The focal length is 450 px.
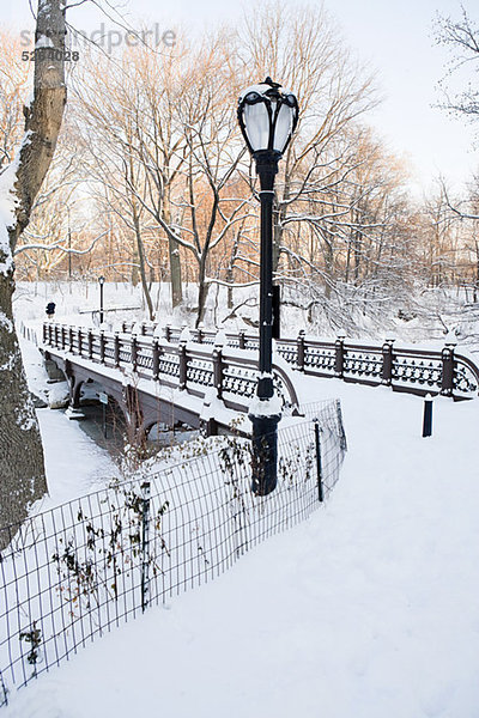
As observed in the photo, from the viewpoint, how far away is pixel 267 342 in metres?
5.05

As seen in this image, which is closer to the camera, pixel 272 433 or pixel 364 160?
pixel 272 433

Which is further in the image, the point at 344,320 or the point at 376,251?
the point at 376,251

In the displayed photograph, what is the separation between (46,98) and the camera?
6602 millimetres

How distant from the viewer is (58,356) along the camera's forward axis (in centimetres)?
2466

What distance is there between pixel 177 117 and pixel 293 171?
5.83 meters

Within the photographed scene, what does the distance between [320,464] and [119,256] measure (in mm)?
52041

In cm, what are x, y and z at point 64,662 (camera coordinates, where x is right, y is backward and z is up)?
(-112, -290, -195)

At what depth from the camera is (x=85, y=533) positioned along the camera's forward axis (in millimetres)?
4609

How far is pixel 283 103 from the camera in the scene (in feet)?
15.6

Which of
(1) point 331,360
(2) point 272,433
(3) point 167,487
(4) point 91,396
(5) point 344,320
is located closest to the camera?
(2) point 272,433

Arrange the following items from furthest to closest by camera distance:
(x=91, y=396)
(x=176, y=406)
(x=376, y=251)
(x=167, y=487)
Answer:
(x=91, y=396) → (x=376, y=251) → (x=176, y=406) → (x=167, y=487)

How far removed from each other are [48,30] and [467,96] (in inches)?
390

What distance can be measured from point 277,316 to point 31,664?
3769 mm

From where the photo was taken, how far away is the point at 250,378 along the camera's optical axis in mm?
10000

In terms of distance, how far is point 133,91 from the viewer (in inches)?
784

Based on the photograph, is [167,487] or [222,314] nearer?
[167,487]

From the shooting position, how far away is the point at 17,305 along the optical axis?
41.4 metres

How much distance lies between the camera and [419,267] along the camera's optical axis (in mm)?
19984

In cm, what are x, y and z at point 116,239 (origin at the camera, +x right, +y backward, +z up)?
(-1343, -4950, 1304)

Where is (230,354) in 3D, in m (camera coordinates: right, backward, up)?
(-0.20, -10.23, 0.09)

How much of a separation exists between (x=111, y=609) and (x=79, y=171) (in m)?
26.0

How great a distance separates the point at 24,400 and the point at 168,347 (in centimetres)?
668
